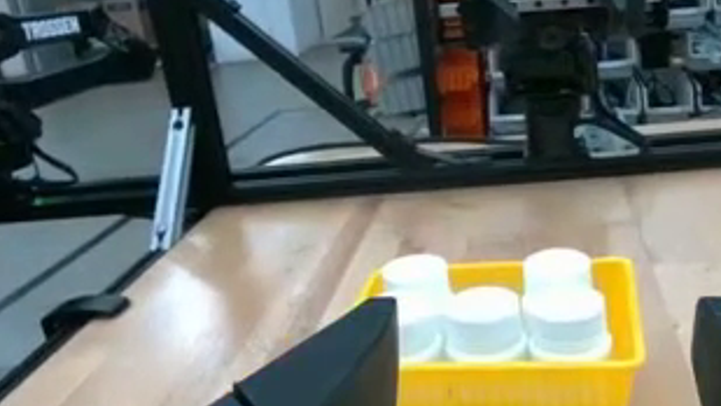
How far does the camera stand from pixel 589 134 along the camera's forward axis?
76.6 centimetres

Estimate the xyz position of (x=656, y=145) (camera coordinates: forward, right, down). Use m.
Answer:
(0.744, 0.308, -0.059)

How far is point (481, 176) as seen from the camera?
29.25 inches

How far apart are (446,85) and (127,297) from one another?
2377 millimetres

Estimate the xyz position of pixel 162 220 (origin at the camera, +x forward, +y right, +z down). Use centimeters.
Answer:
(72.5, -17.8, 1.6)

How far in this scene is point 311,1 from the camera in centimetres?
512.8

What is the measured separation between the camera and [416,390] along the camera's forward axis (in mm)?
351

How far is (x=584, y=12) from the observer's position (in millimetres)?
561

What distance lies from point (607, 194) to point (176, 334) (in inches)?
15.24

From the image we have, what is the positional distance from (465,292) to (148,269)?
0.379 meters

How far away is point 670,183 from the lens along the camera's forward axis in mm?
670

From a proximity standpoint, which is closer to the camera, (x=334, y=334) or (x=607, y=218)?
(x=334, y=334)

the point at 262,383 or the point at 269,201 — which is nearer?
the point at 262,383

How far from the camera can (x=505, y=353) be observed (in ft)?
1.126

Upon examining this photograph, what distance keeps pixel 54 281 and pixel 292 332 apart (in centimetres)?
32.1

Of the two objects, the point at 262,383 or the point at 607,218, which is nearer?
the point at 262,383

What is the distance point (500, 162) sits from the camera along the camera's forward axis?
2.435ft

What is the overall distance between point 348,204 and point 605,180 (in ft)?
0.833

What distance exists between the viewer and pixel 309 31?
5.160 m

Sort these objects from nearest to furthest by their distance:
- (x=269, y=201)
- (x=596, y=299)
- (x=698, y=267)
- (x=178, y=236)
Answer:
(x=596, y=299), (x=698, y=267), (x=178, y=236), (x=269, y=201)

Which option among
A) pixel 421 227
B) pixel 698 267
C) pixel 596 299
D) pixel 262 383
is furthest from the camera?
pixel 421 227

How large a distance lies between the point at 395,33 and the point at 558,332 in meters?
2.667

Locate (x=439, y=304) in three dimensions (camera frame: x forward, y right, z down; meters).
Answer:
(0.365, 0.040, 0.049)
